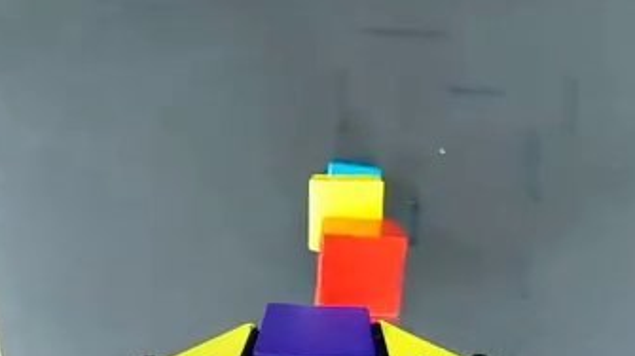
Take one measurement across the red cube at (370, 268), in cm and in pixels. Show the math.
Actual size ≈ 2.9 cm
Edge pixels: (319, 263), (404, 272)
Size in pixels = √((404 − 319)² + (272 − 263)²) = 85 px
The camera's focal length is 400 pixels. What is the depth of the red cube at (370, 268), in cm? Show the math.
Distance = focal length × actual size ÷ size in pixels = 400 × 2.9 ÷ 85 = 13.6 cm
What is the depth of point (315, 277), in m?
0.257
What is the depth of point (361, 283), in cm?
13.6
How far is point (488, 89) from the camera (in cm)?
24.2
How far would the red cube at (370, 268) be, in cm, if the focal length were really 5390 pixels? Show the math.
Distance = focal length × actual size ÷ size in pixels = 5390 × 2.9 ÷ 85 = 183.9 cm
